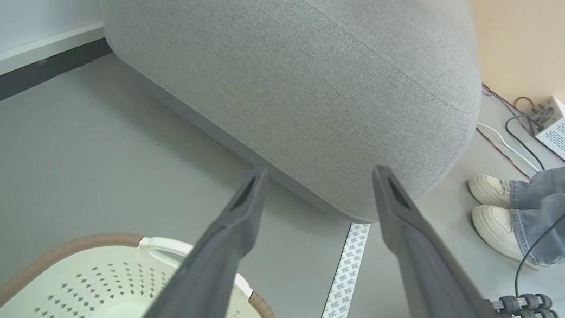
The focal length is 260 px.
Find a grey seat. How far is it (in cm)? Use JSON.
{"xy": [308, 56], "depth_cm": 31.0}
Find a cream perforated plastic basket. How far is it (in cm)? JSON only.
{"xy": [71, 305], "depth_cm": 25.5}
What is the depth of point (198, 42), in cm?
33.7
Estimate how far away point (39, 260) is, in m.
0.207
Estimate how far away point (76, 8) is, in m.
0.419
